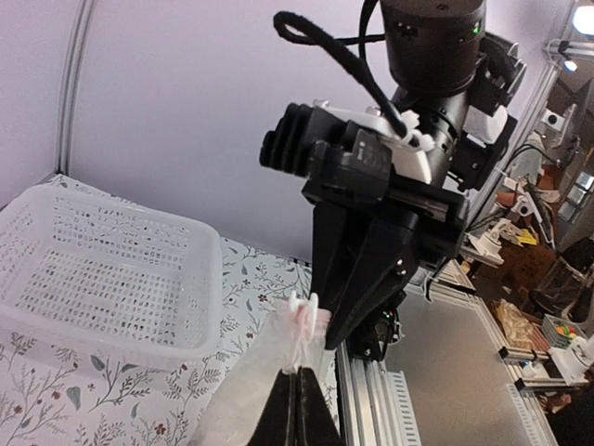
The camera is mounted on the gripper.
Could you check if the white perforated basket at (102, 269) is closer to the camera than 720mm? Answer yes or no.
yes
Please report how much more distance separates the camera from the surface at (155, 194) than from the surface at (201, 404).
356mm
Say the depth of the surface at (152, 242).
505mm
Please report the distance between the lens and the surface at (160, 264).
521mm
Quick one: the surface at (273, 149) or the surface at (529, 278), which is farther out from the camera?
the surface at (529, 278)
